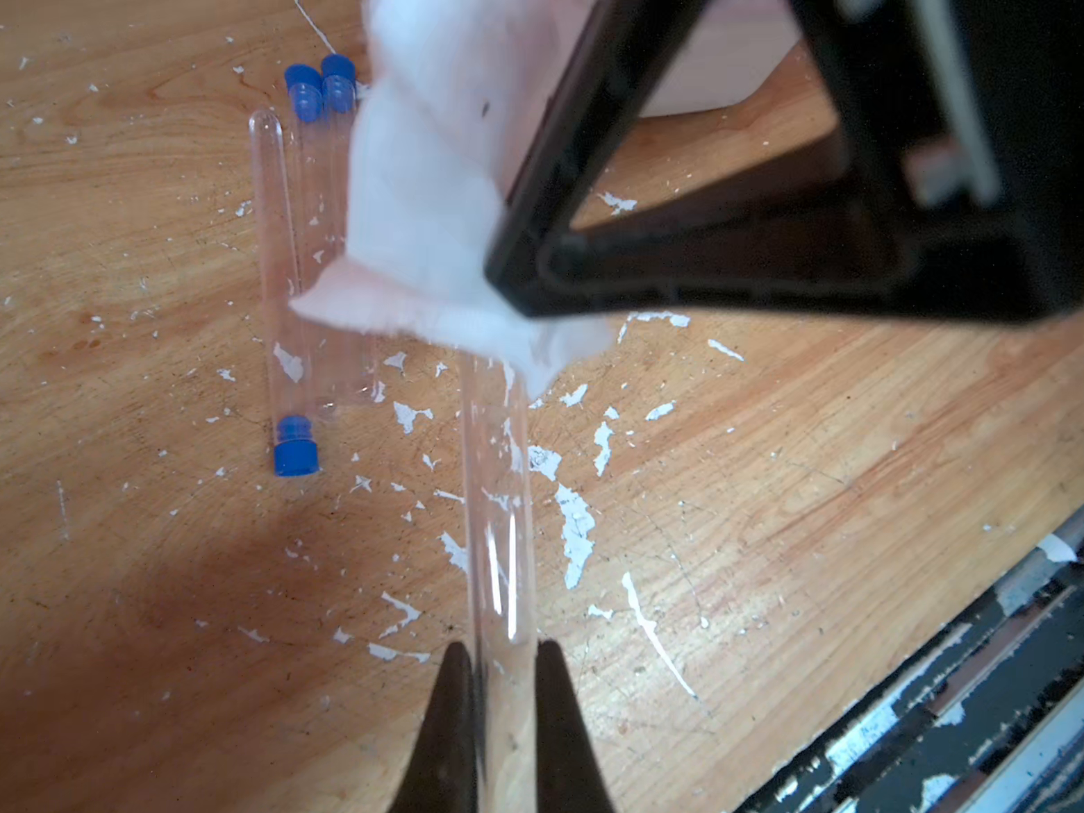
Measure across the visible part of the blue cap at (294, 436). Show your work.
Real span ≈ 2.2 cm
Opposite edges: (293, 415), (297, 476)
Span in the image = √((297 − 293)² + (476 − 415)²) = 61 px
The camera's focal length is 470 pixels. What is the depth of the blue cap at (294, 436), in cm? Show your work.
Distance from the camera = focal length × real span ÷ span in the image = 470 × 2.2 ÷ 61 = 17.0 cm
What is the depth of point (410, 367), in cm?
20.6
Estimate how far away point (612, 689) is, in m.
0.18
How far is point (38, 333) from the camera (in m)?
0.19
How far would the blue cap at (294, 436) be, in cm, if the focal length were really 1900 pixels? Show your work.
Distance from the camera = focal length × real span ÷ span in the image = 1900 × 2.2 ÷ 61 = 68.5 cm
